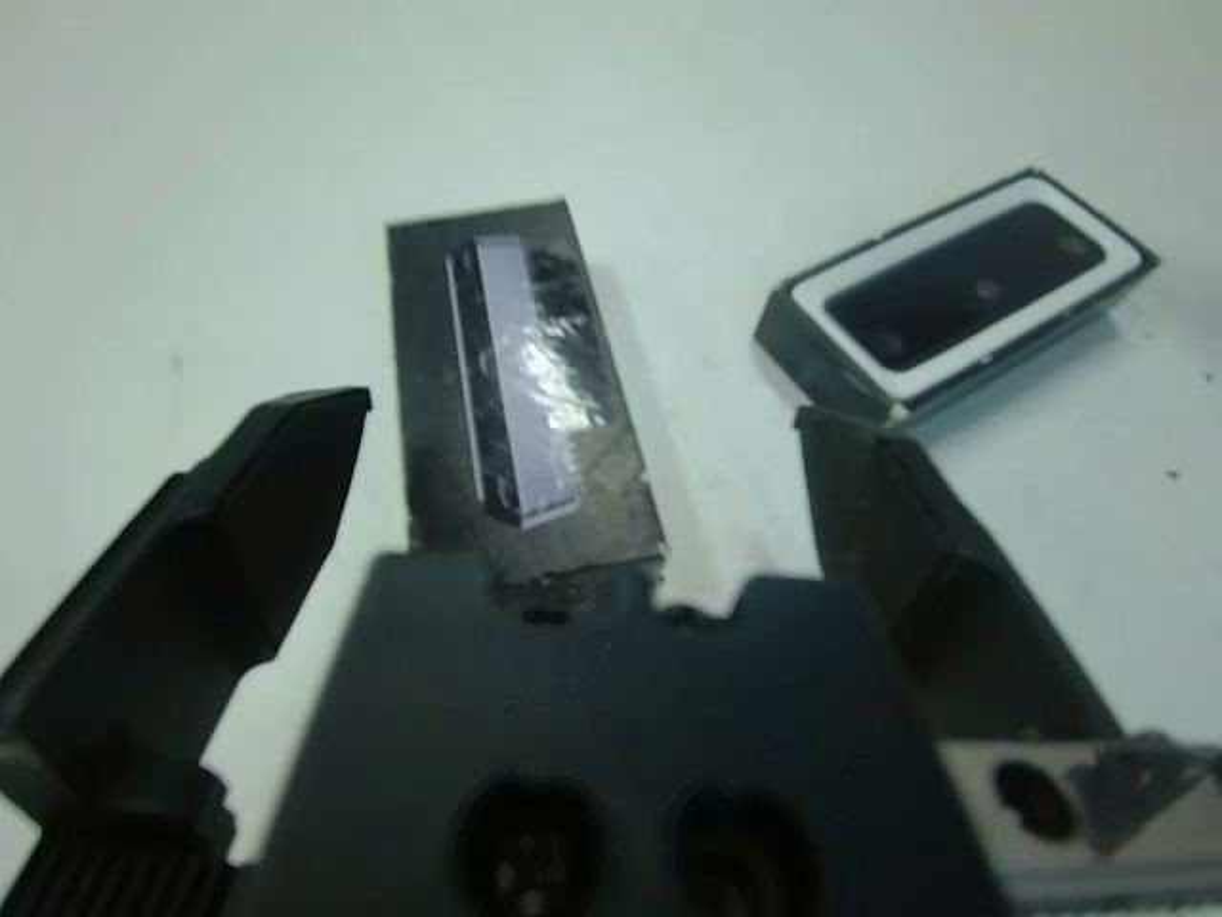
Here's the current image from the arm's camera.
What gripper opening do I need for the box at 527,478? approx. 53 millimeters
